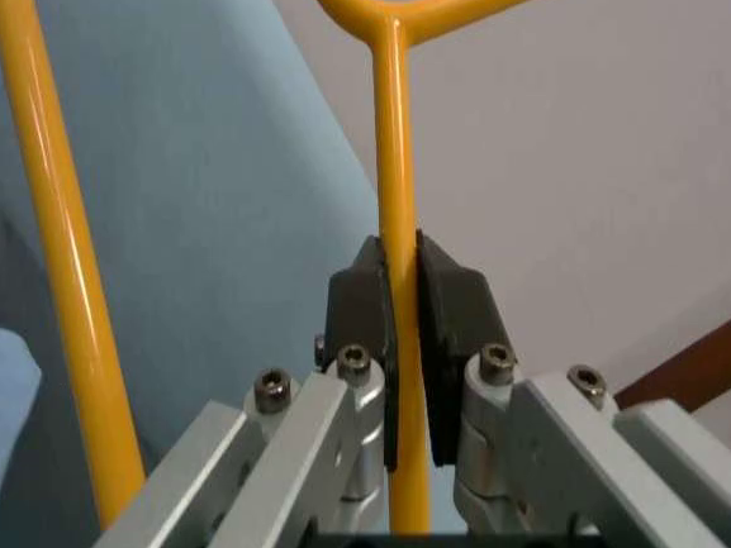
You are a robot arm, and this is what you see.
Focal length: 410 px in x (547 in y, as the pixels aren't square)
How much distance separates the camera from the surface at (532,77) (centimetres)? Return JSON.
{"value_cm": 54.7}
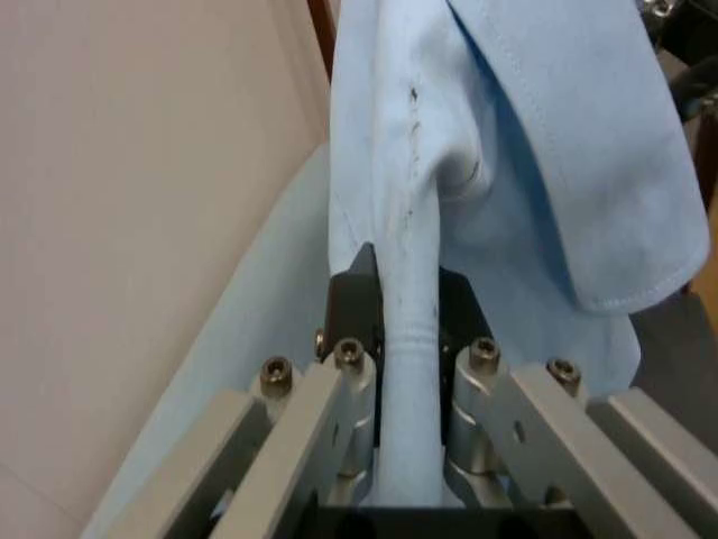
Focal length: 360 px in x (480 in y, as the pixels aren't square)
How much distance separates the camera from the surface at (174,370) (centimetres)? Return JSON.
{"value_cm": 54.5}
